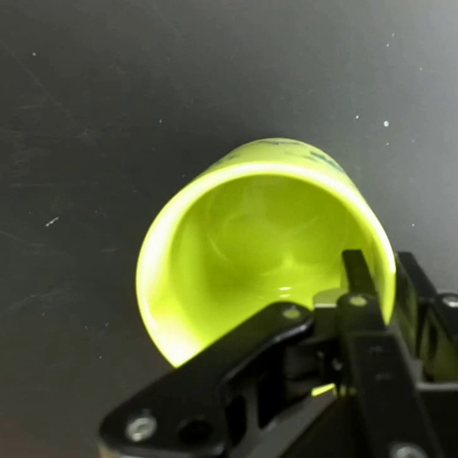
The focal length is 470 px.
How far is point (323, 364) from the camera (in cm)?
12.2
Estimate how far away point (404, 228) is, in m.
0.25
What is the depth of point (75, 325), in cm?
26.2
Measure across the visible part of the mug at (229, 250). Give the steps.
Physical size ≈ 7.6 cm
Edge pixels: (136, 270), (377, 219)
Size in the image = √((377 - 136)² + (270 - 219)²) = 246 px
